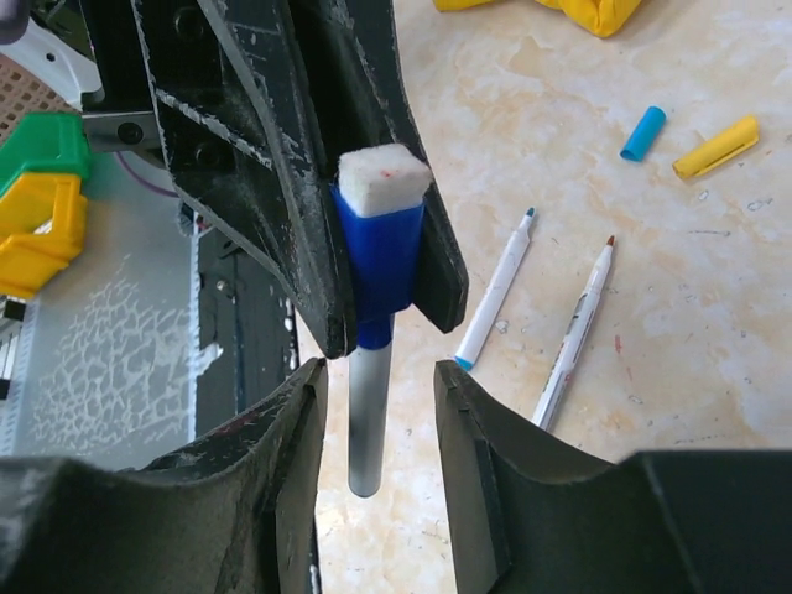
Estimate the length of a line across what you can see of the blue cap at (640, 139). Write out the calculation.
Physical span ≈ 3.3 cm
Edges: (628, 159), (660, 109)
Apparent span = √((660 - 628)² + (159 - 109)²) = 59 px
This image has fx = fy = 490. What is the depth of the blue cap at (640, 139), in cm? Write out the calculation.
Depth = focal length × physical span / apparent span = 490 × 3.3 / 59 = 27.4 cm
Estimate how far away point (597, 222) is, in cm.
28.6
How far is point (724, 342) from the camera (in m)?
0.233
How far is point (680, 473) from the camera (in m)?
0.034
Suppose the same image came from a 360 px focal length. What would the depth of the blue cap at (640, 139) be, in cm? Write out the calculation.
Depth = focal length × physical span / apparent span = 360 × 3.3 / 59 = 20.1 cm
